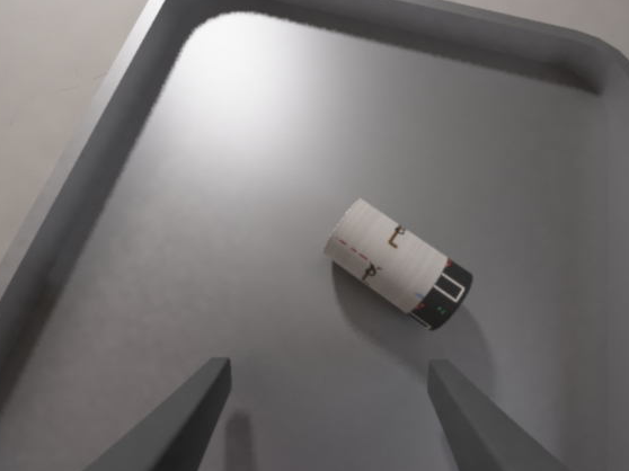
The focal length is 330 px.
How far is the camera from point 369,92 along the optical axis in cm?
16.6

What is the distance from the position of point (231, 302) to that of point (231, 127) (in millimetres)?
82

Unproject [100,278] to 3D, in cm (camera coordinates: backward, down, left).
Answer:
(-13.7, 1.8, 8.6)

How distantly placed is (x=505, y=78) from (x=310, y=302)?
151 mm

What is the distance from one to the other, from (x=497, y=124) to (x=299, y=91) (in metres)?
0.099

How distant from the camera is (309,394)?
12.4cm

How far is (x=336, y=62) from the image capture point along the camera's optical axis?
171 mm

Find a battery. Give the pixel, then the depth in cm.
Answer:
(398, 265), 11.3 cm

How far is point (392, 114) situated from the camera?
0.162 metres

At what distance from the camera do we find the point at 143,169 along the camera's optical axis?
0.499ft

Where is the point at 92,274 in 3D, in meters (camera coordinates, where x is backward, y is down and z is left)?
(-0.138, 0.016, 0.090)

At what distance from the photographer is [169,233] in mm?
143

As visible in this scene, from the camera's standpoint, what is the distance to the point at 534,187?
151 millimetres

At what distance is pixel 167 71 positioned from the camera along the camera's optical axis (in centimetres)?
16.9

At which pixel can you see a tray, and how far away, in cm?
(246, 219), 14.5 cm

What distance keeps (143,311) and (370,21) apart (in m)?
0.181
